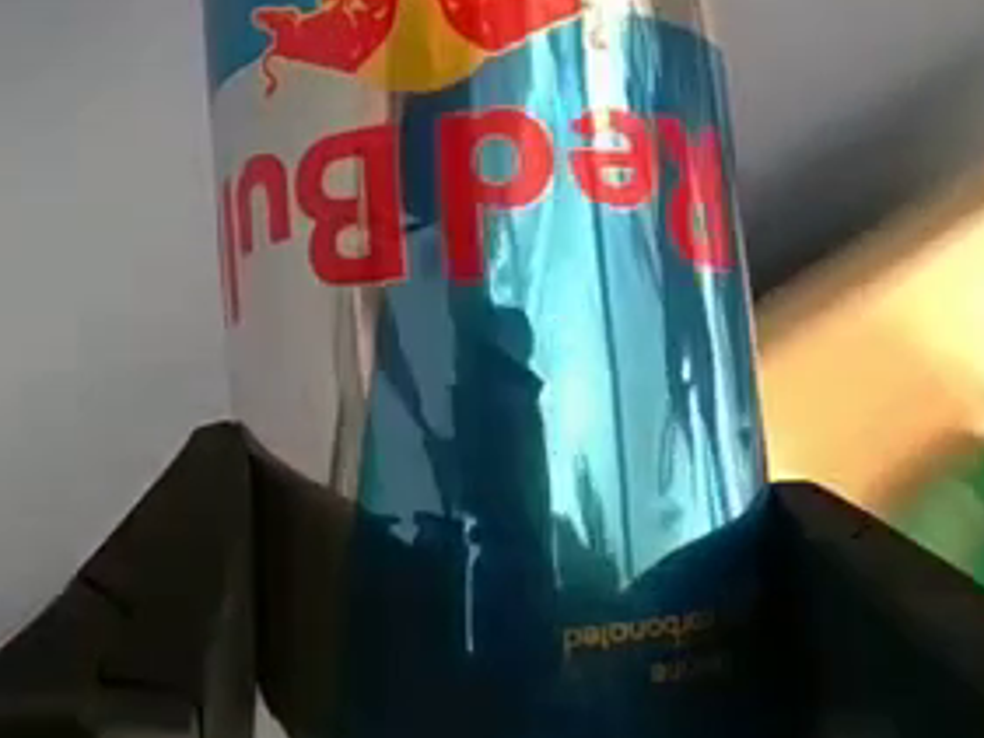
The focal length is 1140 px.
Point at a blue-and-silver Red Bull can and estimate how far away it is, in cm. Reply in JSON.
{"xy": [477, 229], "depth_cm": 8.7}
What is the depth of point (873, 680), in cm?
7.7
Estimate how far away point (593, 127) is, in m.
0.090
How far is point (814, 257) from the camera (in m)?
0.351
